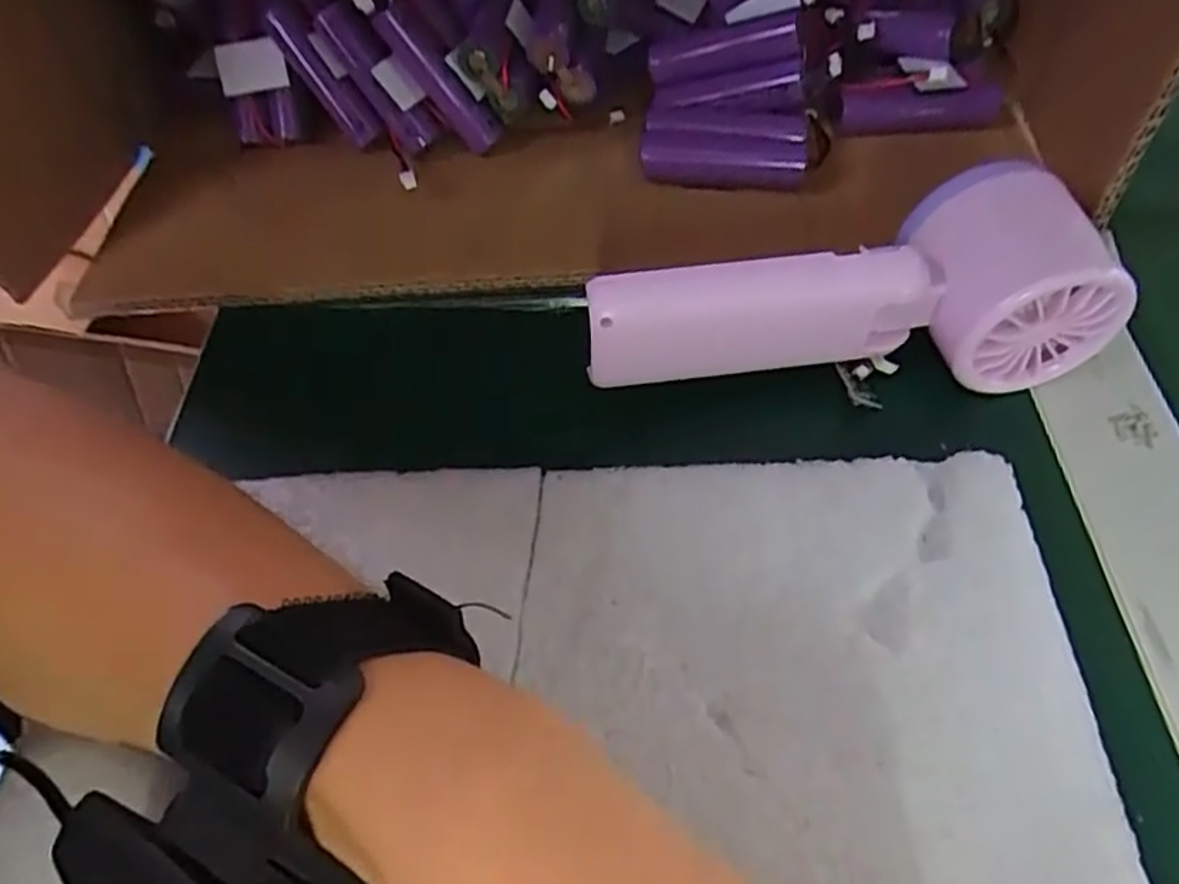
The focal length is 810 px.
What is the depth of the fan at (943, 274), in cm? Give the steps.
Endpoints: (594, 383), (1103, 238)
Actual span ≈ 17.0 cm
Apparent span = √((1103 − 594)² + (383 − 238)²) = 529 px
Depth = focal length × actual span / apparent span = 810 × 17.0 / 529 = 26.0 cm
